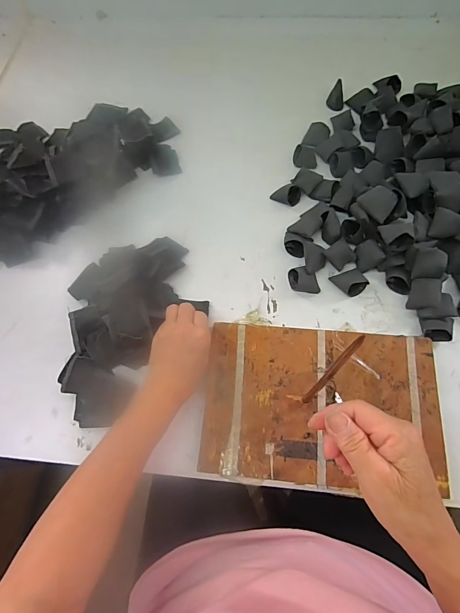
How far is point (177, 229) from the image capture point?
1.713ft

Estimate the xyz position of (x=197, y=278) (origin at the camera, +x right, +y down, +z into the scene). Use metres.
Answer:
(-0.046, -0.040, 0.481)

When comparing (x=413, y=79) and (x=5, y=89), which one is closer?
(x=413, y=79)

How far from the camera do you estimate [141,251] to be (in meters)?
0.493

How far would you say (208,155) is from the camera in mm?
586

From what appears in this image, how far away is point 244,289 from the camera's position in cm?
47.8

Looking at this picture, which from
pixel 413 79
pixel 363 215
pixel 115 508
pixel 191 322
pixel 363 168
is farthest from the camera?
pixel 413 79

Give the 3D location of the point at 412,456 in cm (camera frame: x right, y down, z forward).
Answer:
(12.4, 10.2, 23.1)

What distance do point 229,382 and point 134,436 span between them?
127 mm

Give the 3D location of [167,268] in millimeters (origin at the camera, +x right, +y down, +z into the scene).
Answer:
(-88, -54, 478)

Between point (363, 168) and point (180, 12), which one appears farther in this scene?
point (180, 12)

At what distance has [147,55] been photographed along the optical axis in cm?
76.6

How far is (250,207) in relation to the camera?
0.532 m

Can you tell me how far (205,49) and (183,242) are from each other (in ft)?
1.820

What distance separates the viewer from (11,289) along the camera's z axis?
500mm

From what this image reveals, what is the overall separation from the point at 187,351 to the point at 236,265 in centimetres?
16.7

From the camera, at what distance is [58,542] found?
0.268 m

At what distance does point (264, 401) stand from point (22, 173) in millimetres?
471

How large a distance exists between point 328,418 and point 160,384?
18.4cm

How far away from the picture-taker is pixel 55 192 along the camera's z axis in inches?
19.53

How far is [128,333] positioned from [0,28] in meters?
0.821

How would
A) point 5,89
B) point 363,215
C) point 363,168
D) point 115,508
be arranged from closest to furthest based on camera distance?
1. point 115,508
2. point 363,215
3. point 363,168
4. point 5,89

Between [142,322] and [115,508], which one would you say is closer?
[115,508]
